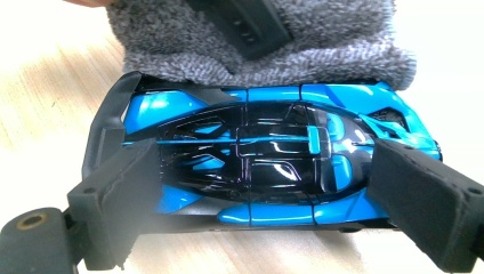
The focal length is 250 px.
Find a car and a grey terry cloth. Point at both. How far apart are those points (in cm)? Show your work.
Car: pixel (266, 146), depth ≈ 9.4 cm
Grey terry cloth: pixel (341, 49), depth ≈ 11.3 cm
Offset across the image ≈ 5.7 cm
Depth offset = 11.3 - 9.4 = 1.9 cm
Straight-line distance = sqrt(offset across the image^2 + depth offset^2) = sqrt(5.7^2 + 1.9^2) = 6.0 cm
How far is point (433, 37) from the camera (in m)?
0.154
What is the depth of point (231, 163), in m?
0.095
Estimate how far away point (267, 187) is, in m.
0.093
